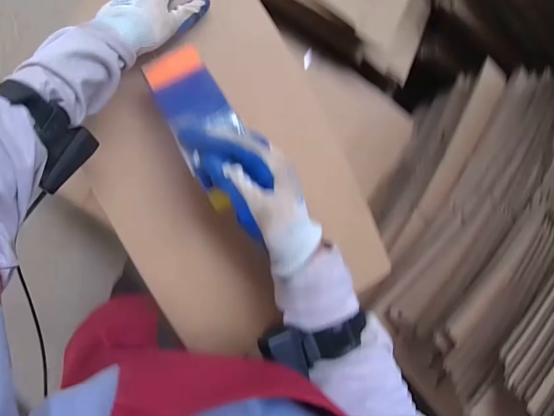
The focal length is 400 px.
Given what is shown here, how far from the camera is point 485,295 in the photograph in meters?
0.530

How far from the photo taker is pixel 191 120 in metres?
0.338

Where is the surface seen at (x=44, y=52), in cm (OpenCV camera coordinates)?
(-18.8, -13.4, 27.4)

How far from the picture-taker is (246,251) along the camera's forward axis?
432 millimetres

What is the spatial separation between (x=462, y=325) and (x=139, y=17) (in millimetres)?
569

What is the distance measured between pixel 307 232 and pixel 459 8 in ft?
2.687

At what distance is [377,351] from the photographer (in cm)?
35.5

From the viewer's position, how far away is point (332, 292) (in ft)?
1.141

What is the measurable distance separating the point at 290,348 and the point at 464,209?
1.842 ft

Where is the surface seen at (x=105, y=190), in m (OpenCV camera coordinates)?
(-0.195, -0.021, 0.428)

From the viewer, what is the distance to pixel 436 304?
2.052 feet

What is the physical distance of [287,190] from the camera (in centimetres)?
33.4

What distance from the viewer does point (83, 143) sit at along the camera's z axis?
1.083 ft

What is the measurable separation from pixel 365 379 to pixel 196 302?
8.03 inches

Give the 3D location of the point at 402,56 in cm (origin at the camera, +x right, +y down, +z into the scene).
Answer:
(32.4, -36.7, 90.7)

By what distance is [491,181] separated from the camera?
721 millimetres
